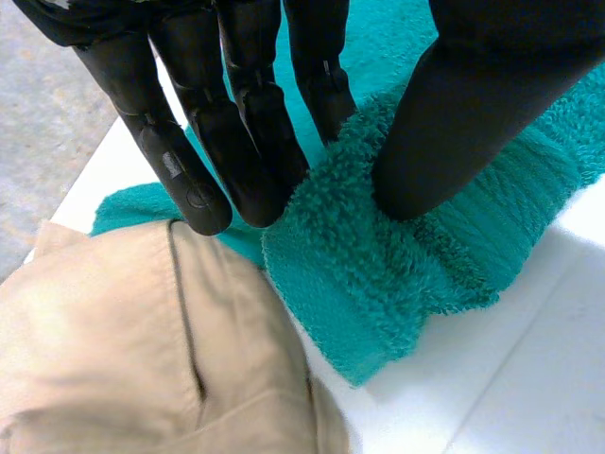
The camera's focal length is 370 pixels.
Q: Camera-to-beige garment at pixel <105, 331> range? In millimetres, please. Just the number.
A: 191
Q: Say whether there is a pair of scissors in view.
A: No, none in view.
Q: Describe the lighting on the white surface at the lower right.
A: Bright, with washed-out patches.
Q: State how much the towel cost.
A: I can't tell the towel's price from the photo.
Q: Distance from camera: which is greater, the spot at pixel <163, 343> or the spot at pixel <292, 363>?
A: spot at pixel <163, 343>
